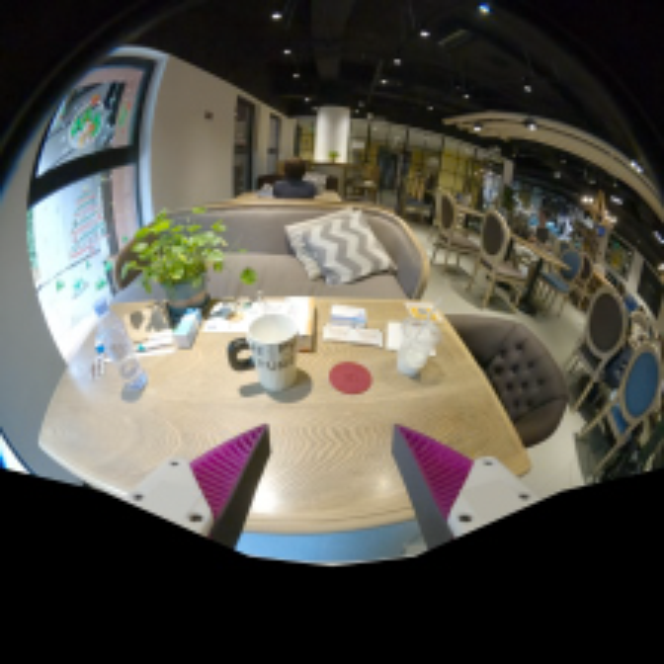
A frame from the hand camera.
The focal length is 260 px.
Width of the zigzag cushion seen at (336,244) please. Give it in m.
Maybe 0.459 m.

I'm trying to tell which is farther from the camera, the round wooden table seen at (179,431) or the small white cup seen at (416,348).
the small white cup

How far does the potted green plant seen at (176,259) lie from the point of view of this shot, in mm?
It's 533 mm away.

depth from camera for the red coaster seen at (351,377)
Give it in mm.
That's 540 mm.

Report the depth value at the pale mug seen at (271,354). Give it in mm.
I'd say 424 mm.

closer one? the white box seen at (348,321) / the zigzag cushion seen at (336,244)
That would be the white box.

